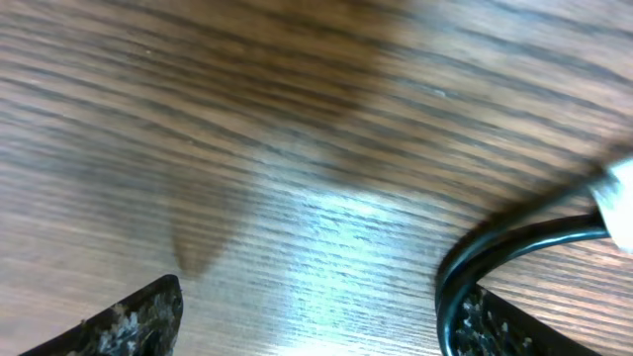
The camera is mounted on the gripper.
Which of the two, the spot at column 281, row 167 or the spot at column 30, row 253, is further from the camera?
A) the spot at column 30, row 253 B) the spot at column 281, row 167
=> A
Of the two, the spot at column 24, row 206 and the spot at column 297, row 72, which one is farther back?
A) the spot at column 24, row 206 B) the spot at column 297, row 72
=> A
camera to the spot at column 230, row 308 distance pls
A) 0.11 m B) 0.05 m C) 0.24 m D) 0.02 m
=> A
